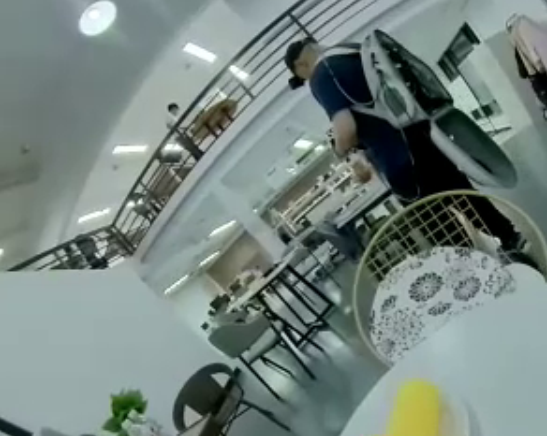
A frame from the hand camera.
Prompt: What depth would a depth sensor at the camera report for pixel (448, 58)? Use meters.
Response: 4.51 metres

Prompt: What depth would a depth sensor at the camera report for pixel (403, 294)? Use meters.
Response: 0.72 metres

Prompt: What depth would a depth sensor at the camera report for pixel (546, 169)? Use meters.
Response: 1.89 metres

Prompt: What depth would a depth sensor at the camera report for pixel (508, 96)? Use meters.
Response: 3.26 metres

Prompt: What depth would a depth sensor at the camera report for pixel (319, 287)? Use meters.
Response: 3.71 metres

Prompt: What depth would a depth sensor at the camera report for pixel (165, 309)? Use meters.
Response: 3.76 metres

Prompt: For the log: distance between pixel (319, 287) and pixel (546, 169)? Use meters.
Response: 2.98 metres

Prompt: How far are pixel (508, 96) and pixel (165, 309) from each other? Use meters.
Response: 5.59 metres

